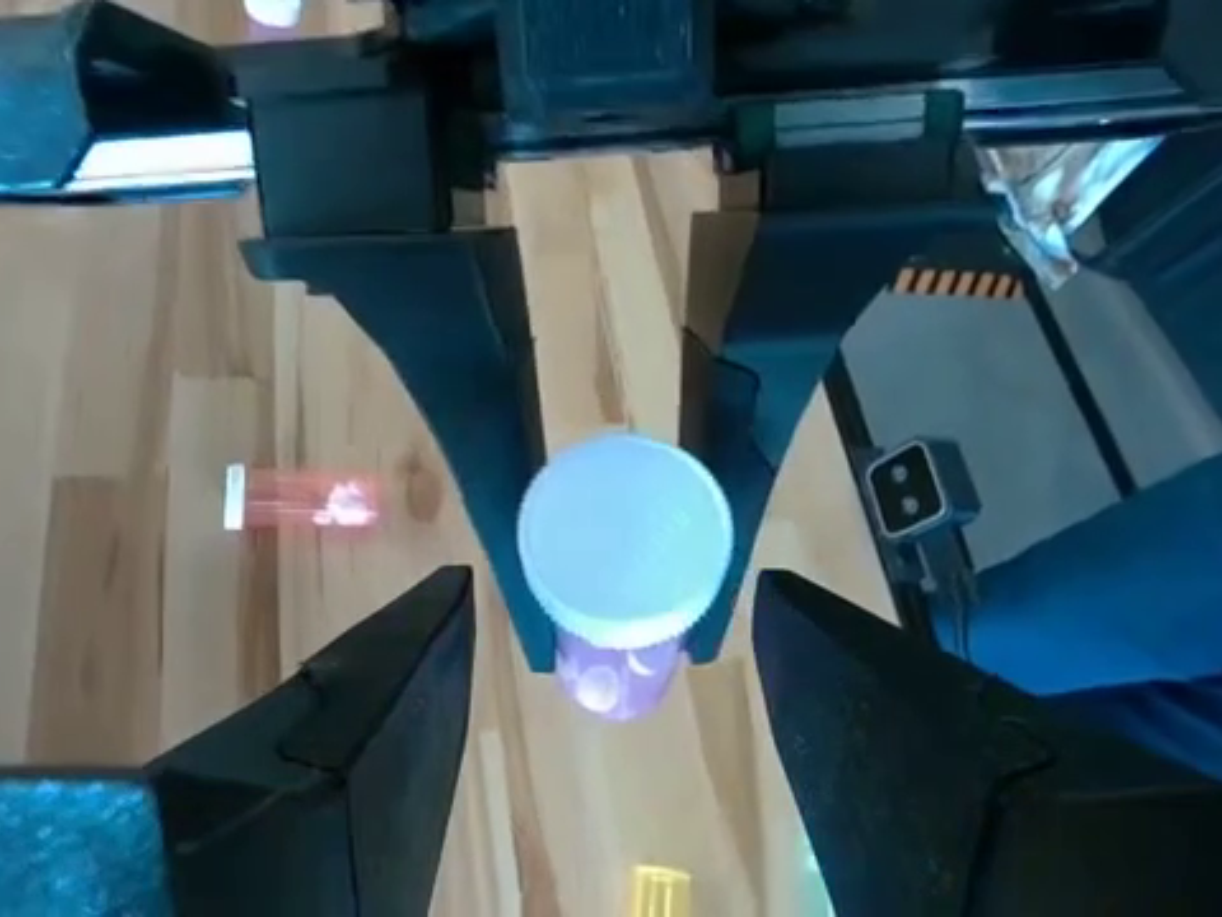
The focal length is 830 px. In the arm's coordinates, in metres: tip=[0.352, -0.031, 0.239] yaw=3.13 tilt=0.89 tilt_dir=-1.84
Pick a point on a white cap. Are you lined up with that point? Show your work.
White cap: pixel (627, 510)
Where the gripper would land if lowered straight down: (631, 609)
Offset right in the image: about -0.006 m
Offset up in the image: about 0.007 m
Image right, in the arm's axes = (cos(yaw), sin(yaw)) = (cos(3.13), sin(3.13)) = (-1.000, 0.012)
Image up, in the arm's axes = (-sin(yaw), cos(yaw)) = (-0.012, -1.000)
Move = offset right * image right + offset up * image up = -0.006 * (-1.000, 0.012) + 0.007 * (-0.012, -1.000) = (0.006, -0.007) m
Goal = tip + move = (0.352, -0.031) + (0.006, -0.007) = (0.358, -0.038) m
Distance to move = sqrt(0.006^2 + (-0.007)^2) = 0.009 m
Lined up (within 0.02 m)? 0.009 < 0.02, so yes
